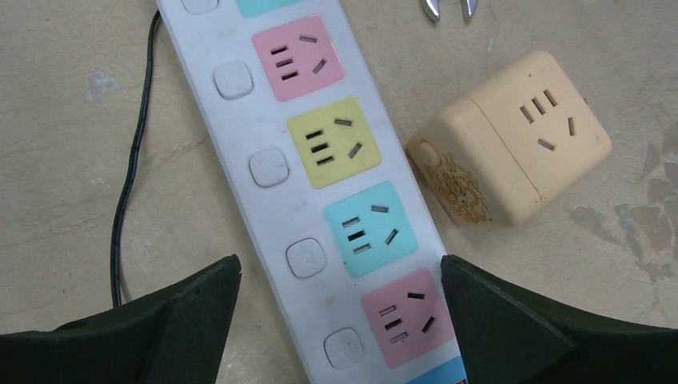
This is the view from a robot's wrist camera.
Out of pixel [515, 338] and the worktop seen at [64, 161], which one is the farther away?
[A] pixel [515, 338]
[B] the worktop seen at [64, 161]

[B]

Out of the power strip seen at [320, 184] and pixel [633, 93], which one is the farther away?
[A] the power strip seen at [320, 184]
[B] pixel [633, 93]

[B]

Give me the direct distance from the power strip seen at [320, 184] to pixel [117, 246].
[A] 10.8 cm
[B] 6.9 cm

[A]

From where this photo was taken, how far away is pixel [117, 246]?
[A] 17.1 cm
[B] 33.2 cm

[A]

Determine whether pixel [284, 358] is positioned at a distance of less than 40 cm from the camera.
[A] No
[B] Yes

[B]

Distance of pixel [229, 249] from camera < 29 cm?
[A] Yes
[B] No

[A]

